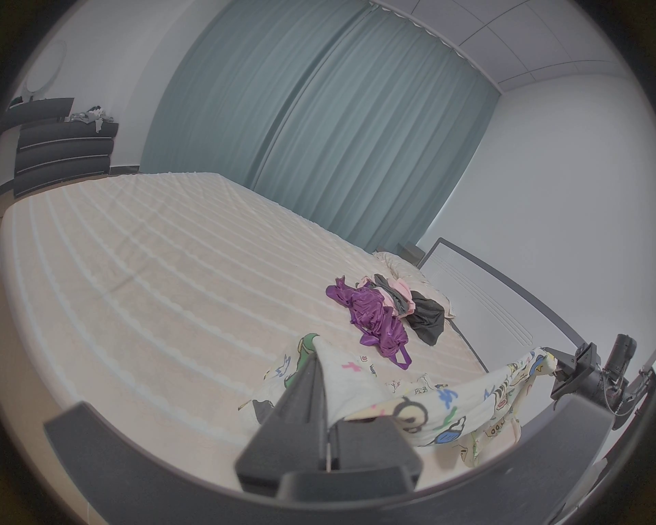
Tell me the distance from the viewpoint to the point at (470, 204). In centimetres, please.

123.3

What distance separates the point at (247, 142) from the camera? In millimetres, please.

1316

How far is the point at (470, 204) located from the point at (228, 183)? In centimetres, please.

196.3

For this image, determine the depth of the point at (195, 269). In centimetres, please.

35.9

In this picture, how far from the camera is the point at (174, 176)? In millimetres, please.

735

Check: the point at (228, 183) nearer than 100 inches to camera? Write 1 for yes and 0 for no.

1

